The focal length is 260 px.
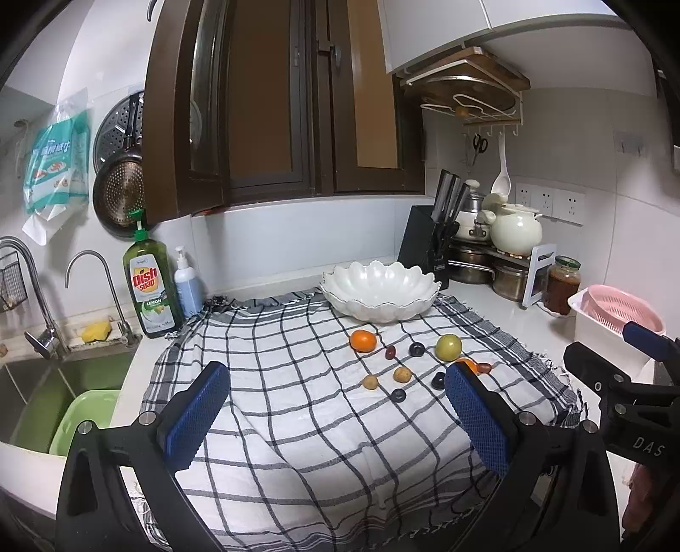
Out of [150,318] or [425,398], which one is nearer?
[425,398]

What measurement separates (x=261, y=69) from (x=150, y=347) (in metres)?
0.866

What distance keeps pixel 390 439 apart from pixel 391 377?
0.404ft

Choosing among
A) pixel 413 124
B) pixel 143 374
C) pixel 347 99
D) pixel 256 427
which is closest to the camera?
pixel 256 427

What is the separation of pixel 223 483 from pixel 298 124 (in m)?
0.896

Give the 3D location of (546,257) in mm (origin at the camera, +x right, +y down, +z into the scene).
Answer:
(565, -84, 535)

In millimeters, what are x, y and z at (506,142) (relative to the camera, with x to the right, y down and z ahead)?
(568, -489, 638)

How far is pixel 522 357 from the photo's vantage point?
394 mm

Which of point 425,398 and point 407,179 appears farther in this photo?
point 407,179

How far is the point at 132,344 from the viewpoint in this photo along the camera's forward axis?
49.0 cm

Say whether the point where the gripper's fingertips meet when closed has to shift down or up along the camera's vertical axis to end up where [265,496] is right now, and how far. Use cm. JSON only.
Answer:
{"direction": "down", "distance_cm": 19.0}

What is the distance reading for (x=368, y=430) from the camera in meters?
0.301

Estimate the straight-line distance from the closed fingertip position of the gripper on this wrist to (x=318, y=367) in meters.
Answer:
0.315

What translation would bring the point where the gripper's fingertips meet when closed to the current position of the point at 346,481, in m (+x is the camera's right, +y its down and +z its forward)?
(0.010, 0.178, 0.100)

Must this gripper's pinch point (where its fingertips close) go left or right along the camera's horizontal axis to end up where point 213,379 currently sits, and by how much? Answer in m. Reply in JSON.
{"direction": "left", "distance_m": 0.049}

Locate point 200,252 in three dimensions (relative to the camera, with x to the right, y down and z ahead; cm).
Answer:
(-34.8, -9.4, 60.0)

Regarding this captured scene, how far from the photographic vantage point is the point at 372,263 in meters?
0.740

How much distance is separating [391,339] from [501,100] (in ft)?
2.267

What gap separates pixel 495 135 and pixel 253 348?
87.9 centimetres

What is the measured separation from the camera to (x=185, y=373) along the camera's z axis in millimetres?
399

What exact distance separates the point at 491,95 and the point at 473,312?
57.4 centimetres

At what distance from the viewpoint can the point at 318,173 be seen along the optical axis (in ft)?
2.413

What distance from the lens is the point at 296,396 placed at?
36.3cm

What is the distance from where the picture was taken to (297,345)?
0.495 meters

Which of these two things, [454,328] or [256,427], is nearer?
[256,427]

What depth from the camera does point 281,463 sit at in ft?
0.816

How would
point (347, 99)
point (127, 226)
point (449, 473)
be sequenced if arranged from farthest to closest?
1. point (347, 99)
2. point (127, 226)
3. point (449, 473)
